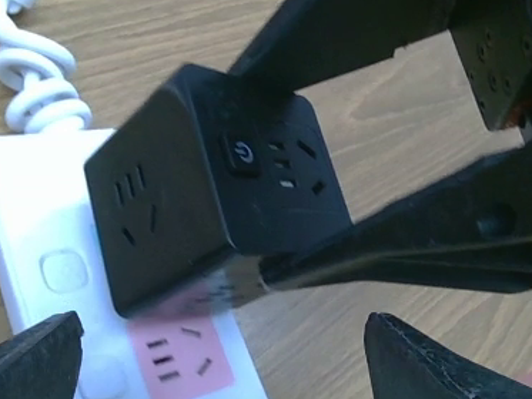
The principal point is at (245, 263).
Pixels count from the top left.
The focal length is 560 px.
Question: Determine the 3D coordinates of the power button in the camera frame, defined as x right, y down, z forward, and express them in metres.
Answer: (-0.001, -0.028, 0.150)

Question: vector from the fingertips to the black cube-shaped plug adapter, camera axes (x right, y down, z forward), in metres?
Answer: (-0.002, -0.036, -0.008)

